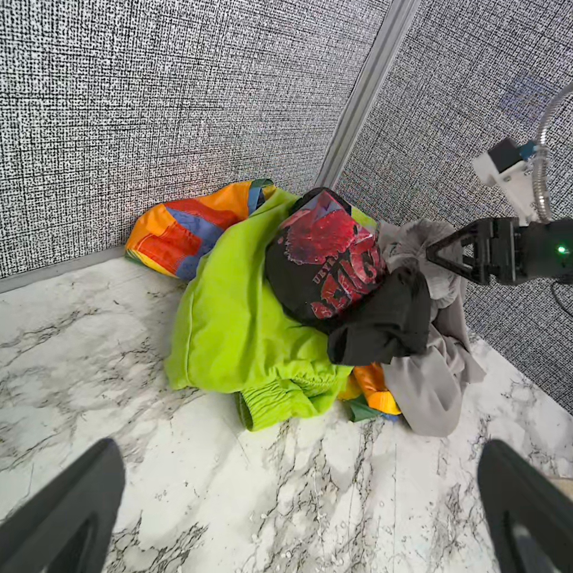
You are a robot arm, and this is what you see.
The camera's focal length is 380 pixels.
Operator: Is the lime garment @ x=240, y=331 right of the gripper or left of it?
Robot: left
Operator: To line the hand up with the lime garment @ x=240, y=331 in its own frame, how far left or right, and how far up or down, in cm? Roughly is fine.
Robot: 6 left and 18 down
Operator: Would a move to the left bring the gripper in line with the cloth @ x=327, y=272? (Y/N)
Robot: N
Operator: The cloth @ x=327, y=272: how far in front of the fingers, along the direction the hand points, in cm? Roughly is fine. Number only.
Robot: 29
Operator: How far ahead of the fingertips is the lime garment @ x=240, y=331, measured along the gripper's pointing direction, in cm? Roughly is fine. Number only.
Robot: 27
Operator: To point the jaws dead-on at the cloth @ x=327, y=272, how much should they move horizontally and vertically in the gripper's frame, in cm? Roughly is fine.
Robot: 4 right and 12 down
